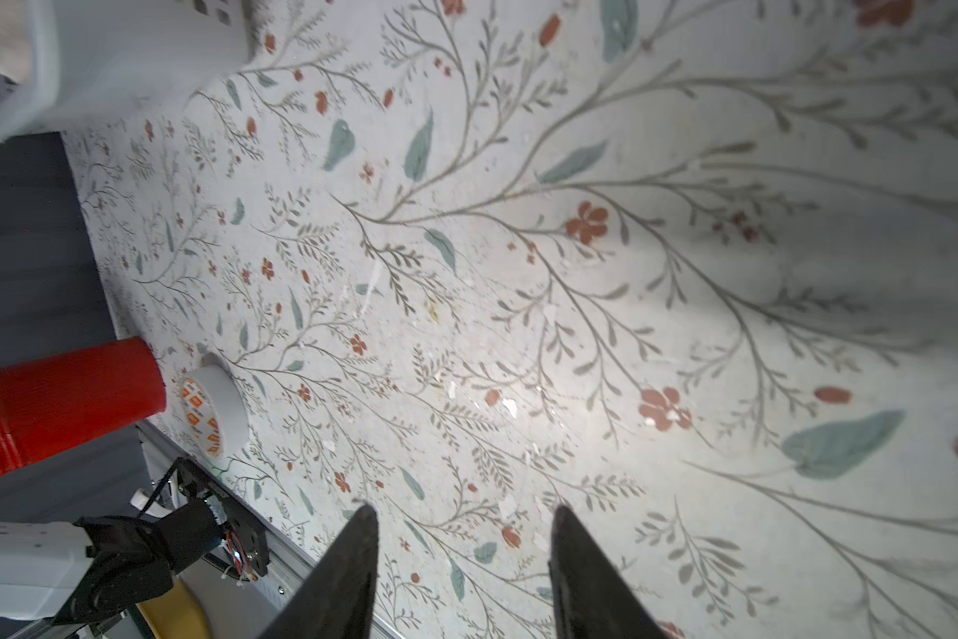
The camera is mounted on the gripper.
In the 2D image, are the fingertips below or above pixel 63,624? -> Above.
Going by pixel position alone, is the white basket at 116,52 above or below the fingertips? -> Above.
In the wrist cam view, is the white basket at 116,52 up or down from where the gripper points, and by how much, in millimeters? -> Up: 114 millimeters.
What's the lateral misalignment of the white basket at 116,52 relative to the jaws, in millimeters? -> Left: 159 millimeters.
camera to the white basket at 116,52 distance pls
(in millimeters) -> 168 millimeters.
